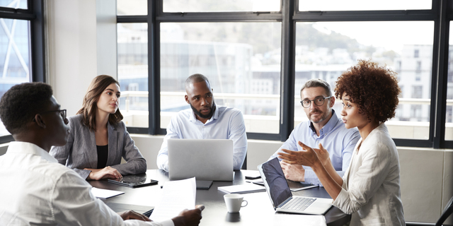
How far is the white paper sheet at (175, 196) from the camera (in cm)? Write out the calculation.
Edges: (154, 207), (195, 207)
Physical size ≈ 18.6 cm
Apparent size = 195 − 154 = 41 px
Focal length ≈ 370 px
Depth = focal length × physical size / apparent size = 370 × 18.6 / 41 = 167.9 cm
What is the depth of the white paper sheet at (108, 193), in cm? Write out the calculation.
Edges: (91, 188), (124, 193)
Physical size ≈ 17.3 cm
Apparent size = √((124 − 91)² + (193 − 188)²) = 33 px
Depth = focal length × physical size / apparent size = 370 × 17.3 / 33 = 194.0 cm
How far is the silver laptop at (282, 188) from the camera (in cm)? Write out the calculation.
Edges: (258, 165), (323, 214)
Physical size ≈ 39.4 cm
Apparent size = √((323 − 258)² + (214 − 165)²) = 81 px
Depth = focal length × physical size / apparent size = 370 × 39.4 / 81 = 180.0 cm
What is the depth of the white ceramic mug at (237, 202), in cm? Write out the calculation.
Edges: (224, 202), (248, 202)
Physical size ≈ 10.3 cm
Apparent size = 248 − 224 = 24 px
Depth = focal length × physical size / apparent size = 370 × 10.3 / 24 = 158.8 cm
